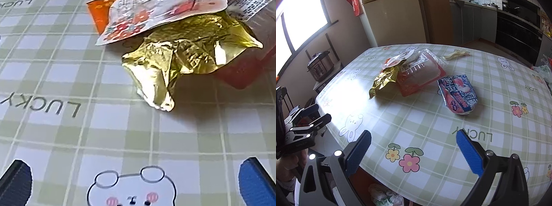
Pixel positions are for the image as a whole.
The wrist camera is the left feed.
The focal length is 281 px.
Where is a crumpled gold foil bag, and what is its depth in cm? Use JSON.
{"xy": [183, 55], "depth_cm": 25.7}
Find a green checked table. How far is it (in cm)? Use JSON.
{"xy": [44, 109], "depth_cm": 28.2}
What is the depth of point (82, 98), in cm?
29.2
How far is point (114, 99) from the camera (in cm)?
29.0
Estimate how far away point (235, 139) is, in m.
0.25
